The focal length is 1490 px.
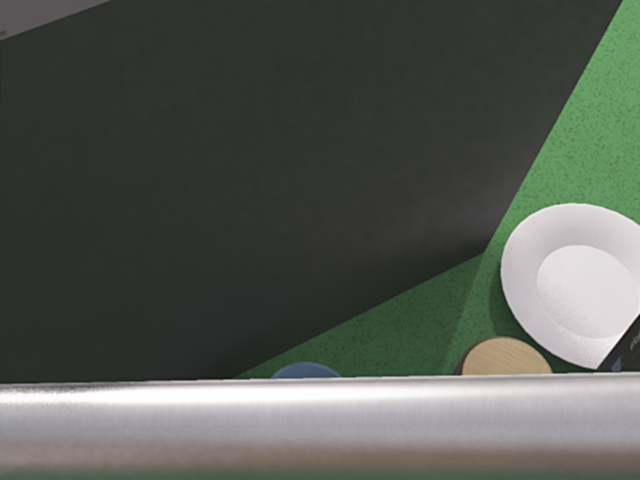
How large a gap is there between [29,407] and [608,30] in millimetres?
1005

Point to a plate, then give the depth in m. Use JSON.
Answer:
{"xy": [574, 279], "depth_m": 1.325}

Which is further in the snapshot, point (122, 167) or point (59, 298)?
point (59, 298)

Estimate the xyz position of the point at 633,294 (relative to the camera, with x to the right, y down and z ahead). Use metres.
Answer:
(0.280, 0.049, 1.329)

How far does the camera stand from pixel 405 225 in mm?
1155

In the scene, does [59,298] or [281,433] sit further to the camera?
[59,298]

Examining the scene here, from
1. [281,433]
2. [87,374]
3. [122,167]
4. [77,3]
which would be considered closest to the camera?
[281,433]

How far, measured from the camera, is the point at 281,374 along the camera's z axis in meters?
1.134

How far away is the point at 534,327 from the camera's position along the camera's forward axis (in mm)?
1279

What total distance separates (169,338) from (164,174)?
0.238 metres

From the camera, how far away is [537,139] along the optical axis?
3.826ft

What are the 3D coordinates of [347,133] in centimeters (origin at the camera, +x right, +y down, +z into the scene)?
(1.8, -6.8, 95.4)

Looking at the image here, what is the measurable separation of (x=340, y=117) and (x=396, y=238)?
0.255 meters

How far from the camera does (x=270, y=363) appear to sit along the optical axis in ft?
4.038

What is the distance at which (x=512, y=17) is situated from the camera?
0.953 meters

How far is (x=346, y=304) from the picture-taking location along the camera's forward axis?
4.031ft

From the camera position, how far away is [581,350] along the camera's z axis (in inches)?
50.36

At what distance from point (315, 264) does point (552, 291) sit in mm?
292
